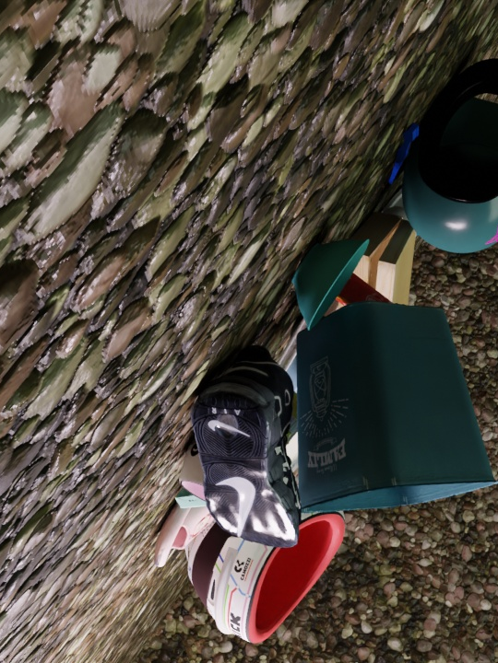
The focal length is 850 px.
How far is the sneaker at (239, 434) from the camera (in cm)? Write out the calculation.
Edge pixels: (256, 345), (265, 545)
True size across the view ≈ 22.2 cm
Size in the image = √((265 − 256)² + (545 − 345)²) = 200 px
Distance = focal length × true size ÷ size in the image = 850 × 22.2 ÷ 200 = 94.3 cm
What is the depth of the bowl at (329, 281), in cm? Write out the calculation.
Edge pixels: (368, 241), (307, 327)
True size across the view ≈ 11.9 cm
Size in the image = √((368 − 307)² + (327 − 241)²) = 105 px
Distance = focal length × true size ÷ size in the image = 850 × 11.9 ÷ 105 = 96.3 cm
